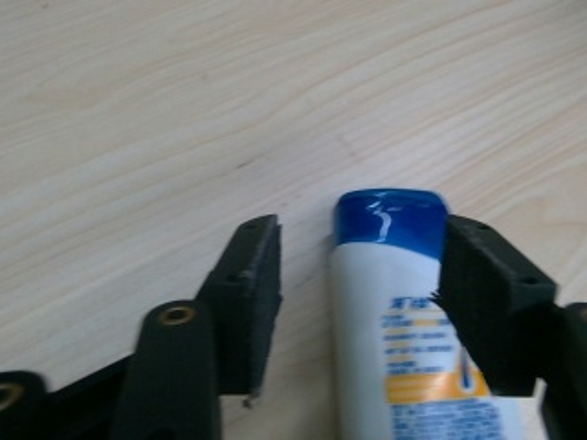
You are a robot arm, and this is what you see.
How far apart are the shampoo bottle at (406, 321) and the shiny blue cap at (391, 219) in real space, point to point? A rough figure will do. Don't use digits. Four centimetres.
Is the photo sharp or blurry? Somewhat blurry
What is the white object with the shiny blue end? A capped bottle
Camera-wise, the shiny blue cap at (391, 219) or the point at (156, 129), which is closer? The shiny blue cap at (391, 219).
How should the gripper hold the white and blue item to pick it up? Close the fingers gently on its sides
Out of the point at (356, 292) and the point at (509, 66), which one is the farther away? The point at (509, 66).
